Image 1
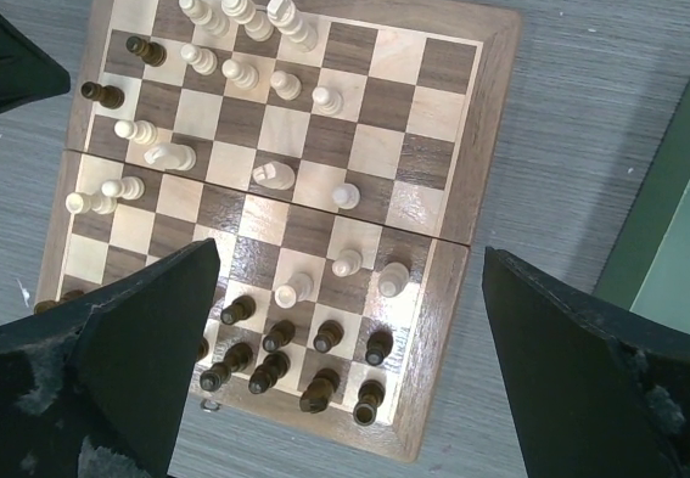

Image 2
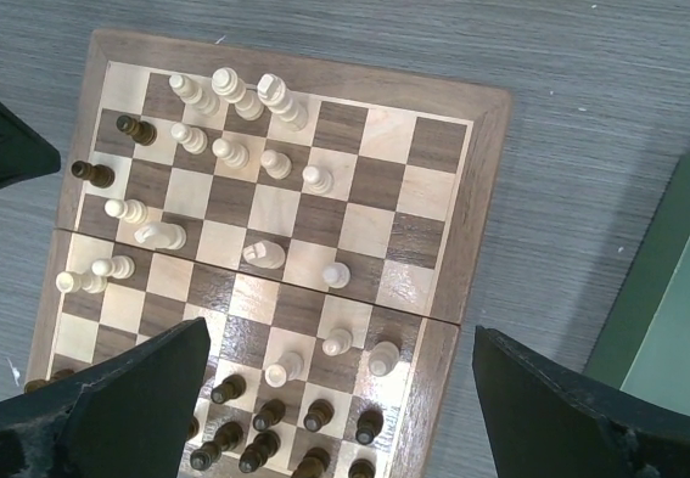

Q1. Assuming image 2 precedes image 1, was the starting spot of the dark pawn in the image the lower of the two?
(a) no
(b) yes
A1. (b) yes

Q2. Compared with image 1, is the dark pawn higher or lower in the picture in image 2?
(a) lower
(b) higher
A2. (a) lower

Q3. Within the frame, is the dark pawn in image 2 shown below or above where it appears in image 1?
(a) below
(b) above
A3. (a) below

